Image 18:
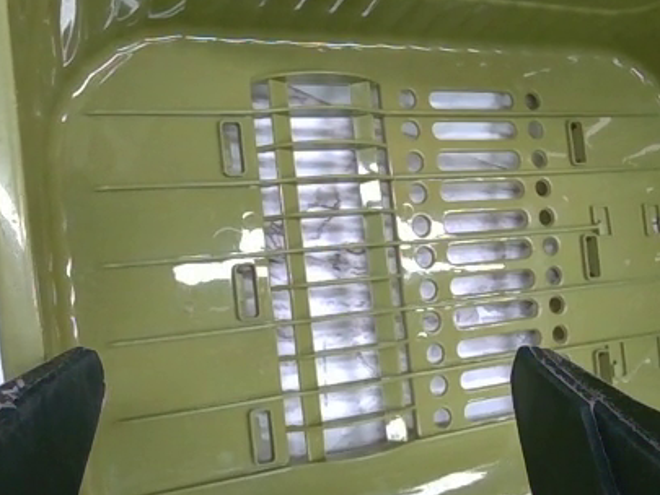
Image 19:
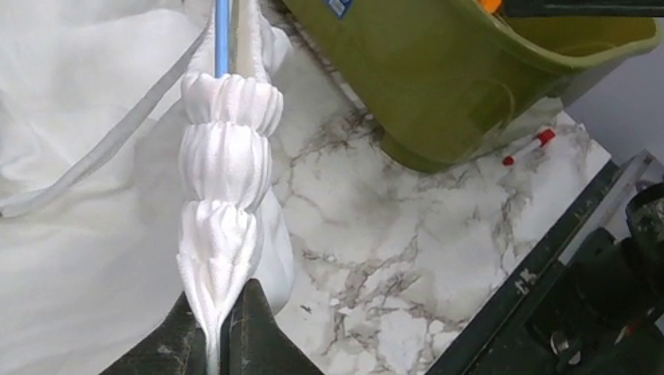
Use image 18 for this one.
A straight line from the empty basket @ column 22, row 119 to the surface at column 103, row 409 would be 6.6 inches long.
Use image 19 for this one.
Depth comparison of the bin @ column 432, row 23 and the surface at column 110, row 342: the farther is the bin @ column 432, row 23.
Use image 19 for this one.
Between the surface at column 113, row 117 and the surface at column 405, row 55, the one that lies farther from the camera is the surface at column 405, row 55.
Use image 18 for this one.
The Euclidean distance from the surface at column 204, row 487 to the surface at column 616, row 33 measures 12.1 inches.
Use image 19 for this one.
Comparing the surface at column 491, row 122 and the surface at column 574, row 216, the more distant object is the surface at column 574, row 216.
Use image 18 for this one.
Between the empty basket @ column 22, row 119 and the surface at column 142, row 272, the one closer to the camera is the empty basket @ column 22, row 119.
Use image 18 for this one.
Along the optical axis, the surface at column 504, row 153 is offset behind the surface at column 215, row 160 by 2.3 inches.
